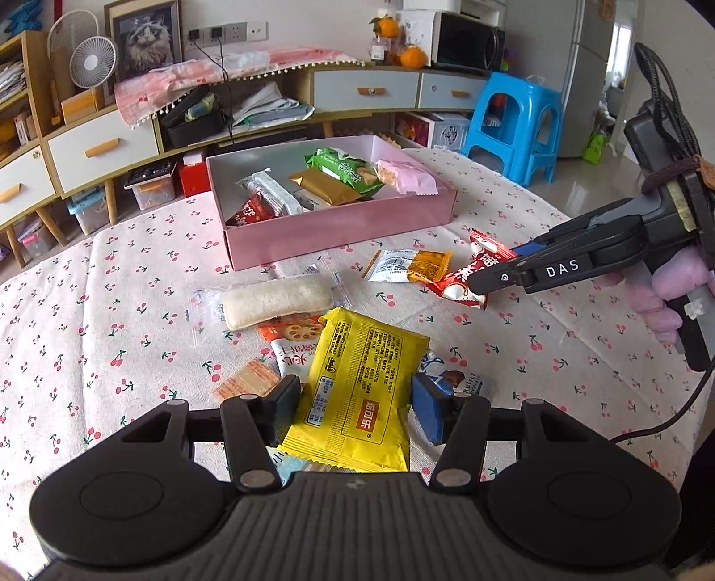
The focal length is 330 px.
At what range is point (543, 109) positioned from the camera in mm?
1023

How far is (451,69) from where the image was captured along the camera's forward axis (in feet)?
3.840

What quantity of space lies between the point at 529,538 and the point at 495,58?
1730 mm

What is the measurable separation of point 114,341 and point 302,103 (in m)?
1.119

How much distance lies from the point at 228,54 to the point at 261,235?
101.0 centimetres

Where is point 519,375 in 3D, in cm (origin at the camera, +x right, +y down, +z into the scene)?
(12.7, 5.5, 22.9)

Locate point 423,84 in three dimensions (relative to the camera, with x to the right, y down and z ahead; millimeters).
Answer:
(288, -913, 1149)

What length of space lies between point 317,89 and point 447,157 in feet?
2.431

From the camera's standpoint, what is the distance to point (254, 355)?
0.226 m

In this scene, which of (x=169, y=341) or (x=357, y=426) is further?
(x=169, y=341)

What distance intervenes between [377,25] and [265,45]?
458mm

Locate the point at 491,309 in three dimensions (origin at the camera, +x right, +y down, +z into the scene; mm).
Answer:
(121, 5, 278)

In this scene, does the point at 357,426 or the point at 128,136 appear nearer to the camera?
the point at 357,426

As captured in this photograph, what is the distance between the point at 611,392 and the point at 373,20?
4.783 feet

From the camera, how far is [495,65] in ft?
3.832

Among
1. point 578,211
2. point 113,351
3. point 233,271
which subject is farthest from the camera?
point 578,211

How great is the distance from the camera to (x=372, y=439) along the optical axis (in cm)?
13.0

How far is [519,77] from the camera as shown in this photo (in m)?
1.278

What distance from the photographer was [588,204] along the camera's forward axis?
124.1 centimetres

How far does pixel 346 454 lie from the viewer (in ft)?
0.416

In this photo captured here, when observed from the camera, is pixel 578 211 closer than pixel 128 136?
No

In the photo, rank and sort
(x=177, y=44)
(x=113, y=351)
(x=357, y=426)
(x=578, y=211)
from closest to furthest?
1. (x=357, y=426)
2. (x=113, y=351)
3. (x=177, y=44)
4. (x=578, y=211)

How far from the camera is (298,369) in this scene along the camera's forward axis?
196mm
